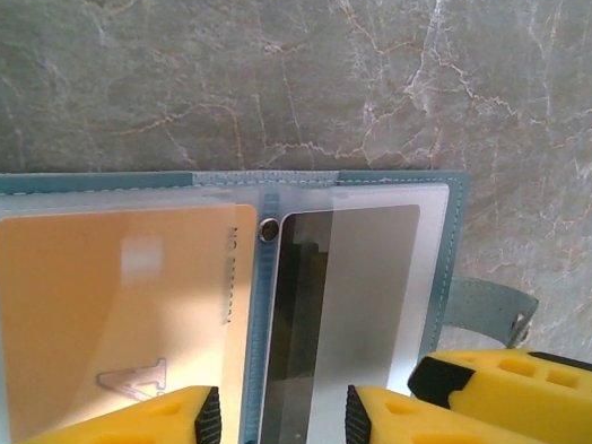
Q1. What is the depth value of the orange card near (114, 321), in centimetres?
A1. 9.1

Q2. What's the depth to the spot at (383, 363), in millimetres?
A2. 154

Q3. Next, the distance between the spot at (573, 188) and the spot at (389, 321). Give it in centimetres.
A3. 13.7

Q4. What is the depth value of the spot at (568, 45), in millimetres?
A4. 184

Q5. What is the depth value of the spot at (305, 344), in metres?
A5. 0.127

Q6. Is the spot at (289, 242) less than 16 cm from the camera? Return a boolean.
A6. True

